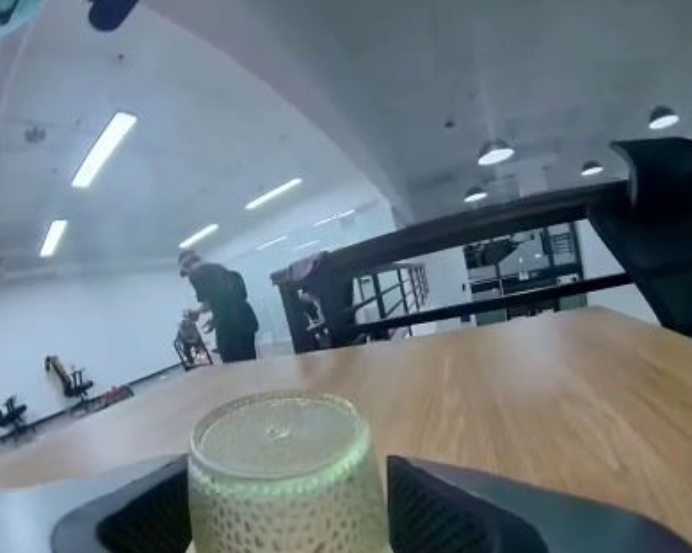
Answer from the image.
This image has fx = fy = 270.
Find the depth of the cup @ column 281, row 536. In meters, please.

0.05

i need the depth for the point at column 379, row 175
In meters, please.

3.53

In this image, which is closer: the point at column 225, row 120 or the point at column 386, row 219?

point at column 225, row 120

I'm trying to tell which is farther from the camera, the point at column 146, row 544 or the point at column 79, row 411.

point at column 79, row 411

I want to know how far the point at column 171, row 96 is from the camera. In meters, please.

2.56

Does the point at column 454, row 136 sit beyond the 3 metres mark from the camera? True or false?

true

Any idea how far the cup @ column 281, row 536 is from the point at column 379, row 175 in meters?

3.78

